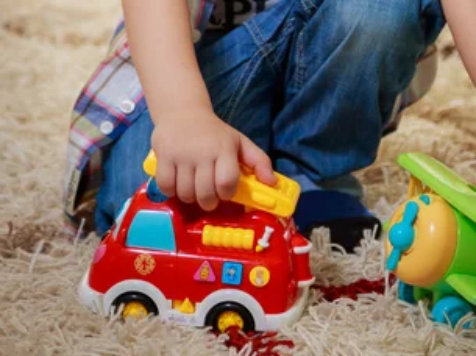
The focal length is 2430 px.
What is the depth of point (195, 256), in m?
1.59
